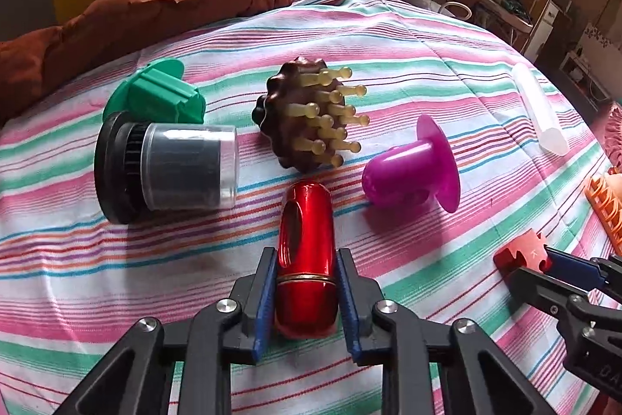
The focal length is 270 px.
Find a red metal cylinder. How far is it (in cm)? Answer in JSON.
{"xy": [306, 255], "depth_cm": 10.5}
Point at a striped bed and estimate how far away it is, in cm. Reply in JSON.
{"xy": [399, 56], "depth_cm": 24.7}
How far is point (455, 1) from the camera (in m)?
0.705
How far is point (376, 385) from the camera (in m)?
0.092
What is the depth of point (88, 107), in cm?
17.1
